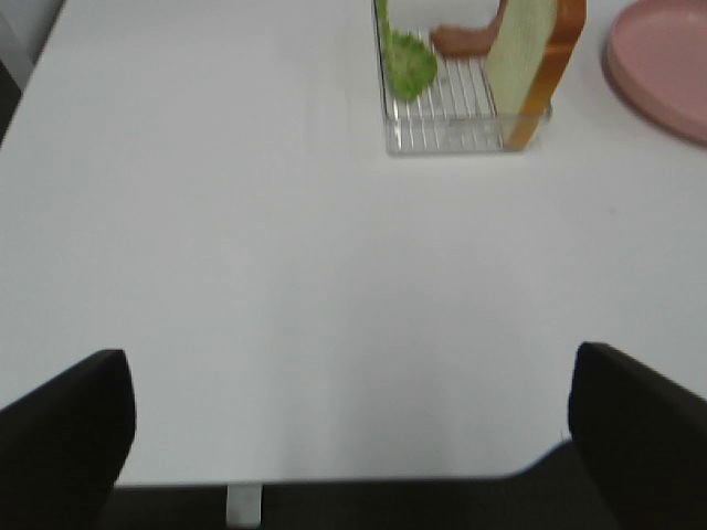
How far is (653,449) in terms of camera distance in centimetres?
9.3

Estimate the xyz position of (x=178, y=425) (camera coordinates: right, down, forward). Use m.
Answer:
(-0.107, 0.115, 0.341)

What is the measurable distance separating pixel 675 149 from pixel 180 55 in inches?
17.95

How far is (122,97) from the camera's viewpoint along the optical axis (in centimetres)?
49.7

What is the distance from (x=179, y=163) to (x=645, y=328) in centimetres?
37.6

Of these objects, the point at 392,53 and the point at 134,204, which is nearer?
the point at 134,204

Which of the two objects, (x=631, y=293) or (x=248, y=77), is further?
(x=248, y=77)

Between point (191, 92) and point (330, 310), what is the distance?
0.838ft

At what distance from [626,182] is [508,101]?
0.117m

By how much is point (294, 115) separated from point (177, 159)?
0.357 feet

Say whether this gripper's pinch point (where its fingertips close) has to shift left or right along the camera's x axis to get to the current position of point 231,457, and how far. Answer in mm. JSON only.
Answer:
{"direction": "left", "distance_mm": 72}

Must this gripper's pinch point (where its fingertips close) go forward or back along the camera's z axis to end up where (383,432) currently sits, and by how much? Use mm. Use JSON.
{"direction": "forward", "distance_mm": 220}

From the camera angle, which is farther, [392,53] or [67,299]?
[392,53]

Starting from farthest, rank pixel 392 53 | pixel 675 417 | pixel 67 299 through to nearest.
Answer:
1. pixel 392 53
2. pixel 67 299
3. pixel 675 417

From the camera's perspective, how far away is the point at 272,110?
0.491m

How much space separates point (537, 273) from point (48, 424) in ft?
1.201

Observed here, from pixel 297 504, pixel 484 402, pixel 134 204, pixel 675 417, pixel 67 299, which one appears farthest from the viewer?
pixel 134 204

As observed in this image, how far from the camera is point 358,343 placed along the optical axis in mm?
372

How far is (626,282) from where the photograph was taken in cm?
40.0

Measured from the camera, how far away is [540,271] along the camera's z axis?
405mm

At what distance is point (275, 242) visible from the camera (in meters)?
0.415

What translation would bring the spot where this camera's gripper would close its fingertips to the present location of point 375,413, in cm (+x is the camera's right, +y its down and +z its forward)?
(1.5, 7.8, 22.6)

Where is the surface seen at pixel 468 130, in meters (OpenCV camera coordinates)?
(0.096, -0.090, 0.445)

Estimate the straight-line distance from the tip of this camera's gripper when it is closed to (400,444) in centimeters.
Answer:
23.7

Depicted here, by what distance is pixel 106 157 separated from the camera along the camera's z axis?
45.9cm

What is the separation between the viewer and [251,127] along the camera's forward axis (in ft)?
1.573

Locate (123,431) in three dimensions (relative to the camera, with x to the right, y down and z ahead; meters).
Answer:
(-0.048, 0.040, 0.115)
